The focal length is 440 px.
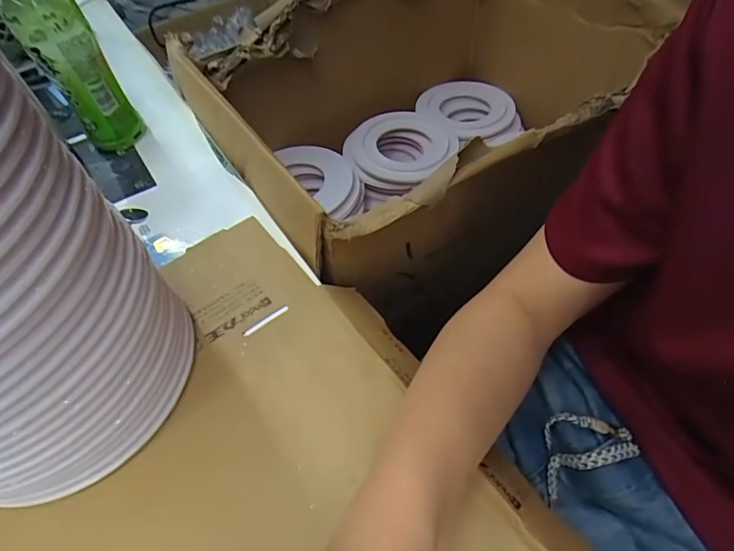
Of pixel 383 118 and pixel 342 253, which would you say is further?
pixel 383 118

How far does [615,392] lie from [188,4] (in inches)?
45.69

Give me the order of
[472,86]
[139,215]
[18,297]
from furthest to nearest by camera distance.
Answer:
[472,86] → [139,215] → [18,297]

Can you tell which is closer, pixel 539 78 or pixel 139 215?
pixel 139 215

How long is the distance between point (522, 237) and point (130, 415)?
478 millimetres

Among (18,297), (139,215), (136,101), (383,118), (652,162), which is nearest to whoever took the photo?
(18,297)

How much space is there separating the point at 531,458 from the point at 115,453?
0.34 m

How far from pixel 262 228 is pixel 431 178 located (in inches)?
6.90

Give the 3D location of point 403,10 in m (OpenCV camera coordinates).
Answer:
(0.066, -0.475, 0.795)

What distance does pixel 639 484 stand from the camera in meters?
0.37

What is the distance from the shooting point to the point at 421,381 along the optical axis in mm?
306

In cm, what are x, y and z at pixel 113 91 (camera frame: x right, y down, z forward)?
(-28.2, -20.5, 50.9)

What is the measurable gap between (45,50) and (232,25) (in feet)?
2.20

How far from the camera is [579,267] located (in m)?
0.30

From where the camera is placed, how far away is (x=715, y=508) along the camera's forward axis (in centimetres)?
35.2

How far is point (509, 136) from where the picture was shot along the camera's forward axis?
0.85 metres

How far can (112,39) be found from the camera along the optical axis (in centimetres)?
69.8

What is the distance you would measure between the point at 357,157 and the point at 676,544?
664 mm

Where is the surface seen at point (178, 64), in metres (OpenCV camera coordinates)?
(-0.228, -0.257, 0.553)

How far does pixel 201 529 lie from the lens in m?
0.30

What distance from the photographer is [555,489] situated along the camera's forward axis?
0.39 m

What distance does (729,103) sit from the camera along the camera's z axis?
0.19 meters

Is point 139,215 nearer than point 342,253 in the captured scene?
No
